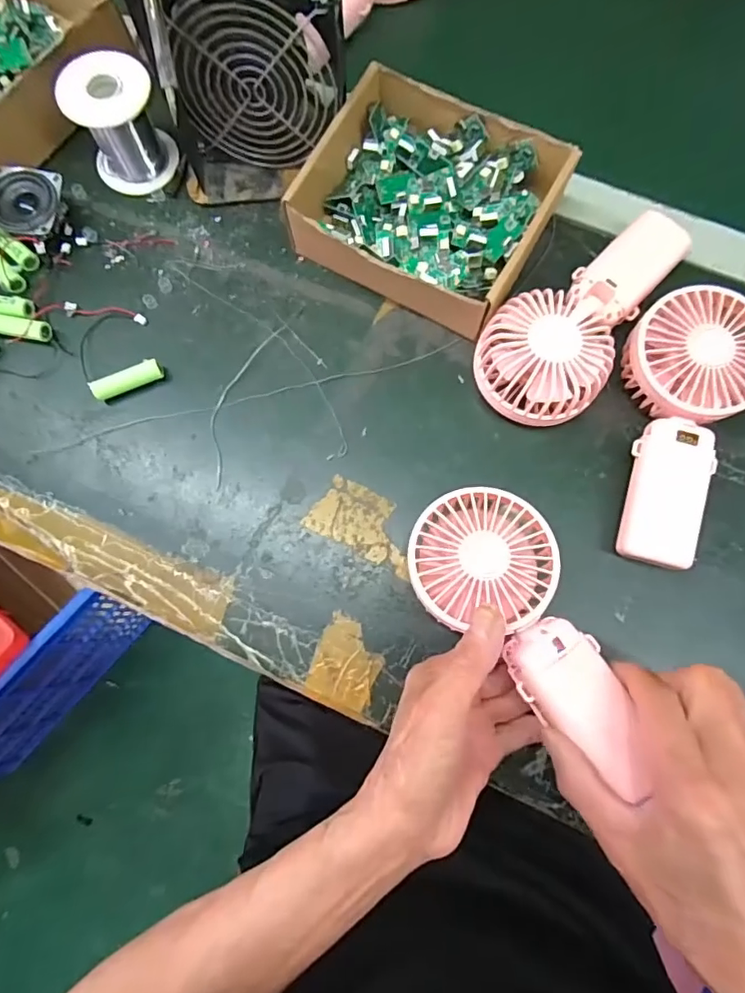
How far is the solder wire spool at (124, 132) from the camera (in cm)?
39.2
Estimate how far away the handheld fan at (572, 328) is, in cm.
36.4
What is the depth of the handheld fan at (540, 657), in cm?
30.2
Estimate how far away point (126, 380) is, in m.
0.365
